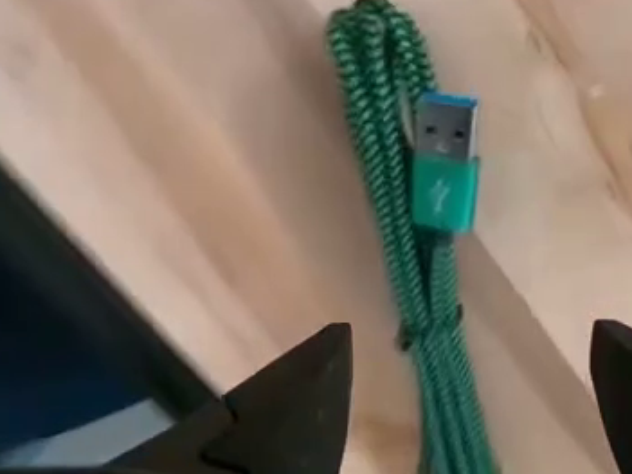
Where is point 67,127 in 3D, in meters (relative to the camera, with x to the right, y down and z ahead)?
(-0.065, -0.030, 0.172)

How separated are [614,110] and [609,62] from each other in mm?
11

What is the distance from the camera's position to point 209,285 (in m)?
0.178

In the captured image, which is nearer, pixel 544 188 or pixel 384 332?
pixel 544 188

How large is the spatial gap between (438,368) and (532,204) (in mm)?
49

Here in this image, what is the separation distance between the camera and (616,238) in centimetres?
13.5

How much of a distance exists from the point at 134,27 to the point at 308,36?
4.5 cm

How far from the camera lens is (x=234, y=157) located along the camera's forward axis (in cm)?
16.1

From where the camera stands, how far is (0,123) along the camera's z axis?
17.8 centimetres

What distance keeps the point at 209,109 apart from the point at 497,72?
0.074m

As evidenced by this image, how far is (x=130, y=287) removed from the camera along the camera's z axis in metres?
0.185

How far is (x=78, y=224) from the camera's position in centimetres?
18.3

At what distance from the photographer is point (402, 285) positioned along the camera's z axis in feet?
0.460

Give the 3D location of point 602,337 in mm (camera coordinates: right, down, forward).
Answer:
(49, 17, 93)

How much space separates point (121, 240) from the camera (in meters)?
0.180

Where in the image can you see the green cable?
[440, 309]

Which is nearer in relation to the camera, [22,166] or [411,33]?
[411,33]

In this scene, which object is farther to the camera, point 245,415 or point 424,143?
point 424,143
